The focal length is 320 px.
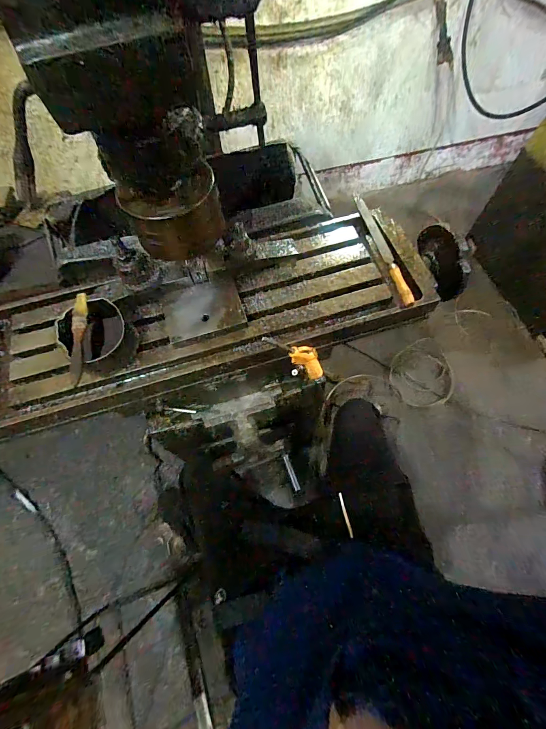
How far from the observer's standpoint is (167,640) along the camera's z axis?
1029mm

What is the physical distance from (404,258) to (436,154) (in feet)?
5.56

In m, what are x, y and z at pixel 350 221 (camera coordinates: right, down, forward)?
(0.155, -0.282, 0.644)

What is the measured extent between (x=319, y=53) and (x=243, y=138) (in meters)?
0.44

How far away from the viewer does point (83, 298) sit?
19.90 inches

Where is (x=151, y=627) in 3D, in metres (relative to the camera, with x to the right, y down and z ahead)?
(-0.388, 0.835, 1.033)

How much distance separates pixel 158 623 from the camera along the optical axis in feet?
3.41

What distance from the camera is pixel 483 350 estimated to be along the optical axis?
127.0 cm

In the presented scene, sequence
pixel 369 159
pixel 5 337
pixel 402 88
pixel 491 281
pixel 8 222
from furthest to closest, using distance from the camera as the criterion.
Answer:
pixel 369 159 > pixel 402 88 > pixel 8 222 > pixel 491 281 > pixel 5 337

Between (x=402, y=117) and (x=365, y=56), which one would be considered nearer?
(x=365, y=56)

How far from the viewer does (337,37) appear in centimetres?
125.3

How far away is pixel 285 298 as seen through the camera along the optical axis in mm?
570

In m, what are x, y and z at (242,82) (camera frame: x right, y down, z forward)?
(-0.123, -1.135, 1.307)

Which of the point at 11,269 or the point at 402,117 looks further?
the point at 402,117

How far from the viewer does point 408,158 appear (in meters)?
1.80

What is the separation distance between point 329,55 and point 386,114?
403mm

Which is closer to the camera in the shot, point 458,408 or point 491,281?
point 491,281

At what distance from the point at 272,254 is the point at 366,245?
204 mm

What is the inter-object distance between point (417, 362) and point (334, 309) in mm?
1000

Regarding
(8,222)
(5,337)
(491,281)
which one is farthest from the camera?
(8,222)

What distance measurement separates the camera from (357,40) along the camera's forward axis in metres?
1.27

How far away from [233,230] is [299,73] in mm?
1272

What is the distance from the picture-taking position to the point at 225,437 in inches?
27.11
